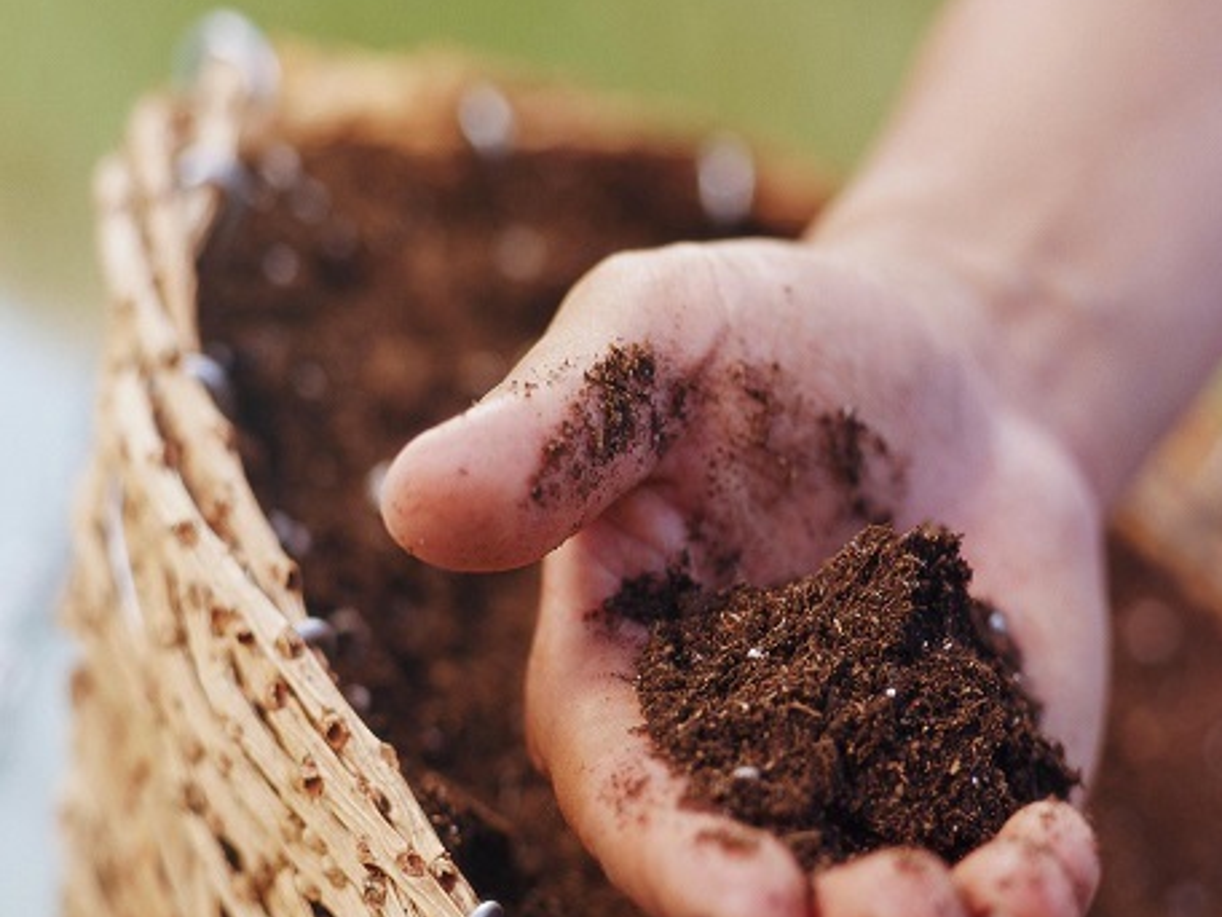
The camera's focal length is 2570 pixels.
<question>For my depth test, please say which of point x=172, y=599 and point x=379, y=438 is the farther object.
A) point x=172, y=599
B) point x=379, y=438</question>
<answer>B)</answer>
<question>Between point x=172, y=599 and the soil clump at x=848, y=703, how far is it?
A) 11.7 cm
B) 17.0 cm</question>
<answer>A)</answer>
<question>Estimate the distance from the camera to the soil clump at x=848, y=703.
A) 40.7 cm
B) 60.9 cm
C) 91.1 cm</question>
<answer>A)</answer>
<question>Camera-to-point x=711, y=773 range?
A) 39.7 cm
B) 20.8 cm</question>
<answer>A)</answer>
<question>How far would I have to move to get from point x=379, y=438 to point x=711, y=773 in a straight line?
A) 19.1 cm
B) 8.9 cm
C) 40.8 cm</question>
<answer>A)</answer>
